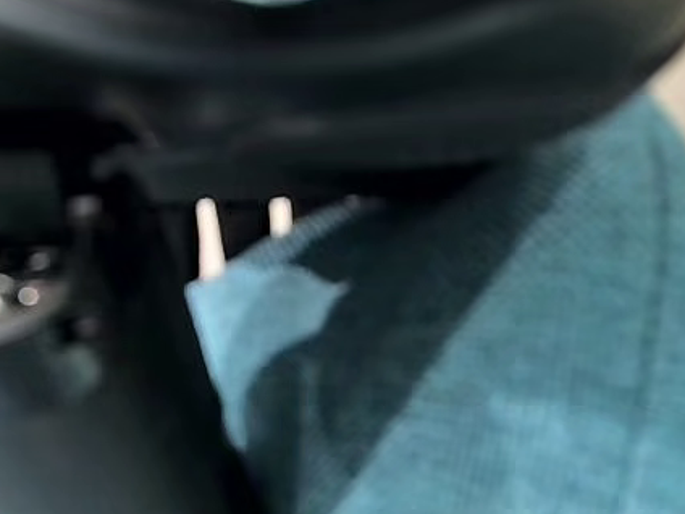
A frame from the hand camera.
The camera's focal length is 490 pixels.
From the camera's viewpoint, the farther of the surface at (x=464, y=249) and the surface at (x=50, y=408) is the surface at (x=464, y=249).
From the camera's viewpoint, the farther of the surface at (x=651, y=403) and the surface at (x=92, y=451) is the surface at (x=651, y=403).
The distance from the surface at (x=92, y=451) to the surface at (x=527, y=430) is 7.1 cm.
